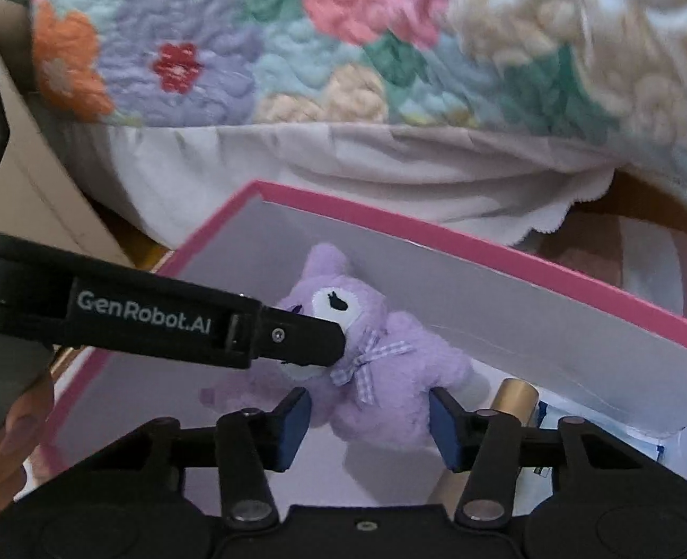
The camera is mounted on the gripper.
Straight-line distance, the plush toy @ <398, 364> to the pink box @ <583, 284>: 3 inches.
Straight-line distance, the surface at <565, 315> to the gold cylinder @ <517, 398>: 2 inches.
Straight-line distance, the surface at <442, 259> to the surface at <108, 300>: 5 inches.
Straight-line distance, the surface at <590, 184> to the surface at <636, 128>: 3 inches.
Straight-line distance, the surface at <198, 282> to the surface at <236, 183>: 5 inches.
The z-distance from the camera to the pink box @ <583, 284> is 5 inches.
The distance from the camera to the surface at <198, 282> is 9 inches.
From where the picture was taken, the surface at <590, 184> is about 7 inches away.
